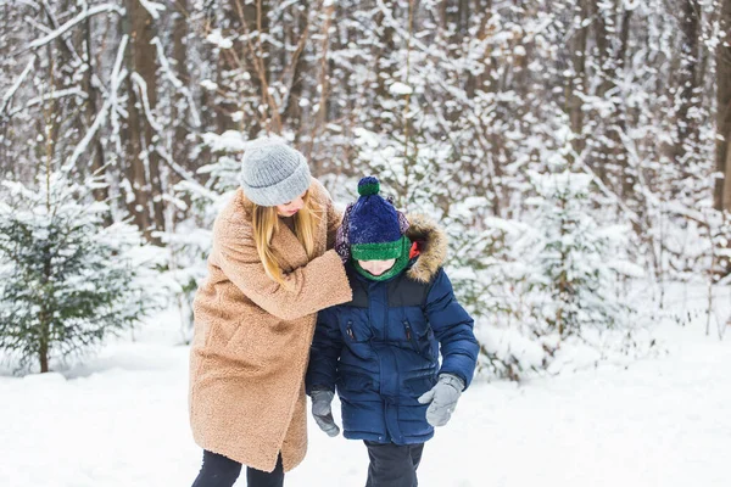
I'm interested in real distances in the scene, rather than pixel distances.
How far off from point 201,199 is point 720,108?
275 inches

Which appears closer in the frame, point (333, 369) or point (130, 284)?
point (333, 369)

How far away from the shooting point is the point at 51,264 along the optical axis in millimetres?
5355

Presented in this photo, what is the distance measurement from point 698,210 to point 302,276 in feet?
29.7

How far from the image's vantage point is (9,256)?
5215 millimetres

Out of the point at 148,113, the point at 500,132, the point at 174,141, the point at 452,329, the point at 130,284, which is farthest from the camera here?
the point at 174,141

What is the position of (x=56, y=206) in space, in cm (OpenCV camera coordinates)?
(-248, -30, 532)

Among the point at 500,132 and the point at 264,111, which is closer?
the point at 264,111

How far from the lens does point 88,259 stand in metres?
5.45

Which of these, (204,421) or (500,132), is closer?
(204,421)

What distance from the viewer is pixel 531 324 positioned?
237 inches

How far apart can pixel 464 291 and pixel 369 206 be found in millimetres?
2940

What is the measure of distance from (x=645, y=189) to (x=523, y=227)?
527cm

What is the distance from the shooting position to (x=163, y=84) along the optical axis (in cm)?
1927

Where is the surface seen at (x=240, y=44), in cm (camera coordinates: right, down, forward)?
(-193, -307, 1020)

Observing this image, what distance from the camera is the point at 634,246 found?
8812 millimetres

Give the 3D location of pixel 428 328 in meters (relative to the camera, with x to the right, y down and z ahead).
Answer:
(0.23, 0.31, 2.43)

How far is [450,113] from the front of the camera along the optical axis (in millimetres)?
11891

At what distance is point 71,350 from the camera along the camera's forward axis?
5.57m

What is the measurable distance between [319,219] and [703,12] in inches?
365

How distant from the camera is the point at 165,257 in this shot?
6.01 metres

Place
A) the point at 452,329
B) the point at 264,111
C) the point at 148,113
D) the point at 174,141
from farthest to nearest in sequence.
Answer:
1. the point at 174,141
2. the point at 148,113
3. the point at 264,111
4. the point at 452,329

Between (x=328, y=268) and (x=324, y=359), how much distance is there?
1.40 ft
